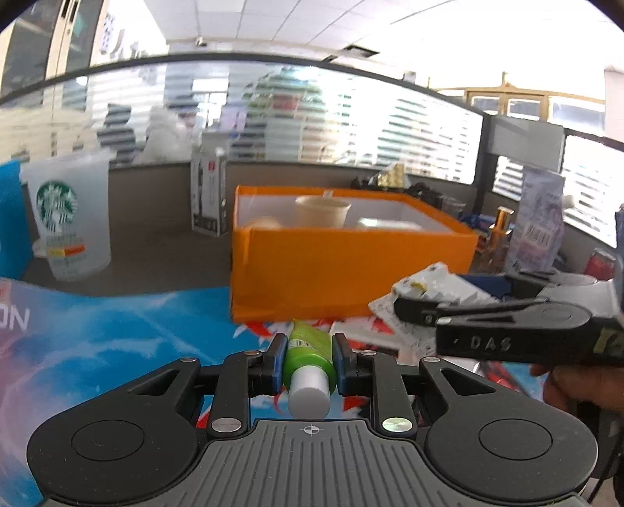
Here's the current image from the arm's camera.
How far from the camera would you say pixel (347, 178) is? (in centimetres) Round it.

I'd estimate 59 cm.

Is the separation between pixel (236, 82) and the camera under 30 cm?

No

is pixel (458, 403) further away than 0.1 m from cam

No

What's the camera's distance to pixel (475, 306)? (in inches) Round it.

Maybe 6 in.

